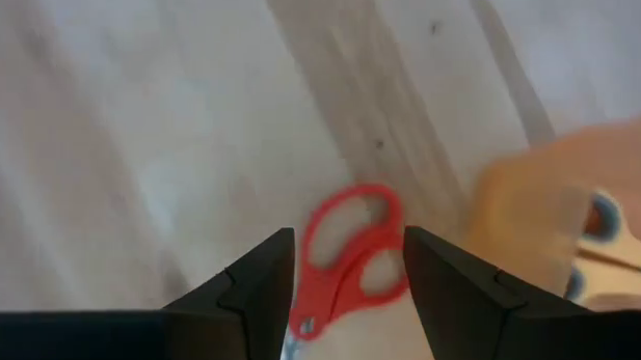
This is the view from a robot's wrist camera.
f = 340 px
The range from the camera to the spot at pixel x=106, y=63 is 15.2 cm.
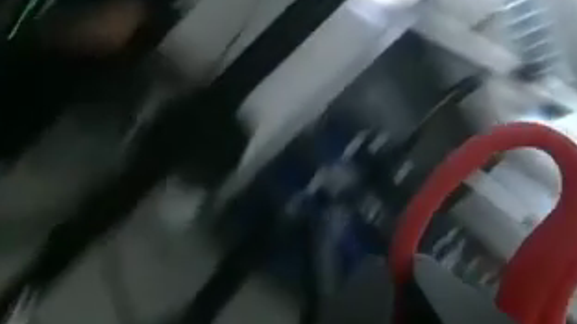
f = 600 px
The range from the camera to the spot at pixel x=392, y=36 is 337.8 cm.
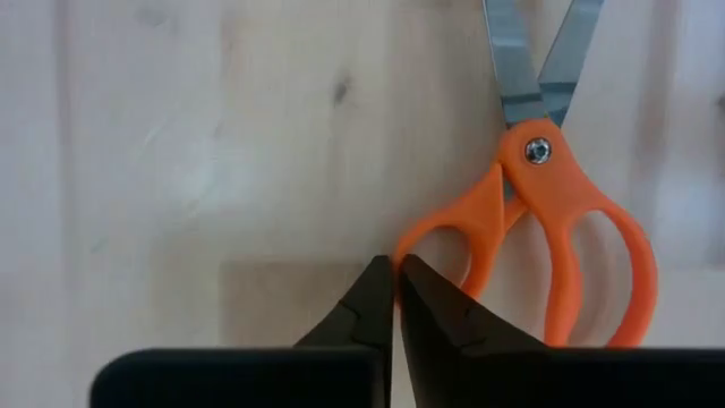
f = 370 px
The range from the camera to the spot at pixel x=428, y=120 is 10.1 cm.
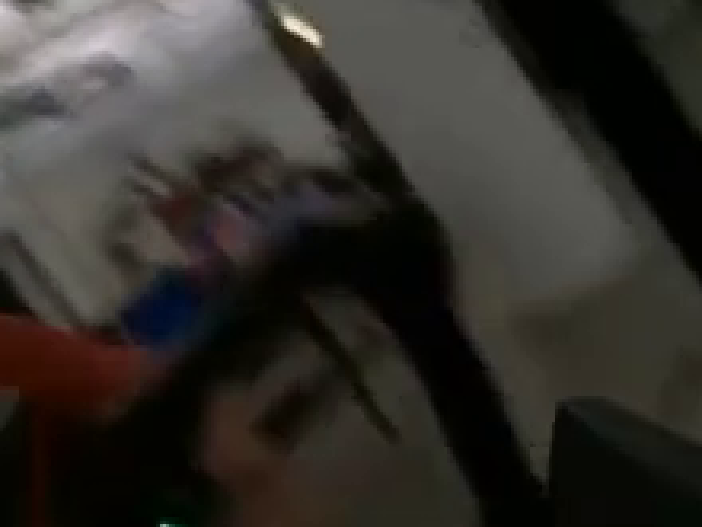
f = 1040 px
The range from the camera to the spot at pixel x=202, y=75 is 366.2 cm.
